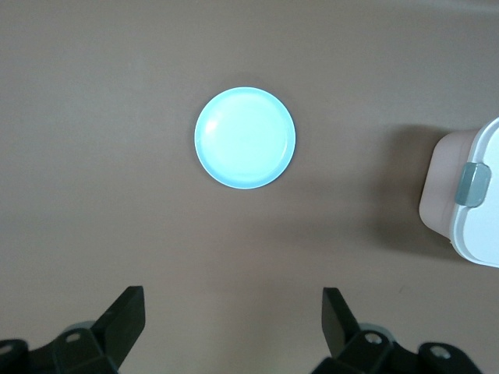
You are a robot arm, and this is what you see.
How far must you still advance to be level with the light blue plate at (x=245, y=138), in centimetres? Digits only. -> 41.7
